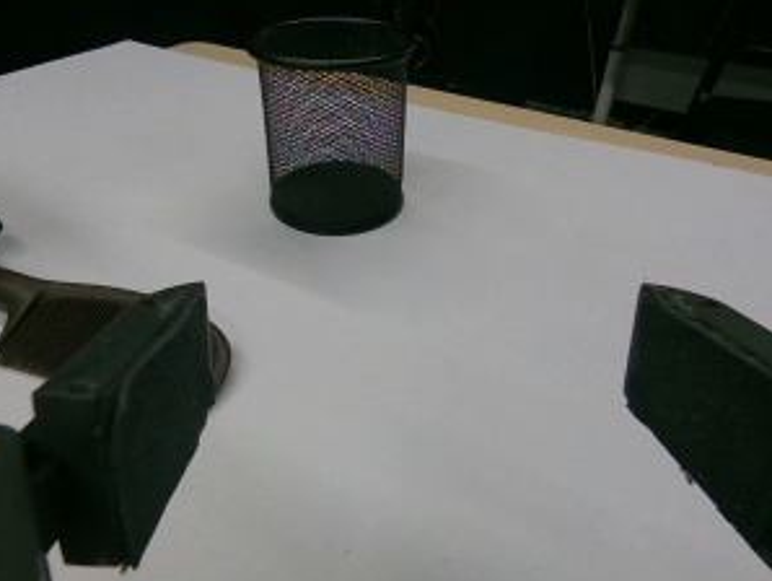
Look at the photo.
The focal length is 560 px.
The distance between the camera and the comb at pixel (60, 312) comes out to 26 cm.
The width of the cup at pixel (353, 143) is 7 cm.
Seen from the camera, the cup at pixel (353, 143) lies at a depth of 29 cm.
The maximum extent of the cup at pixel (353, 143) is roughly 12 cm.
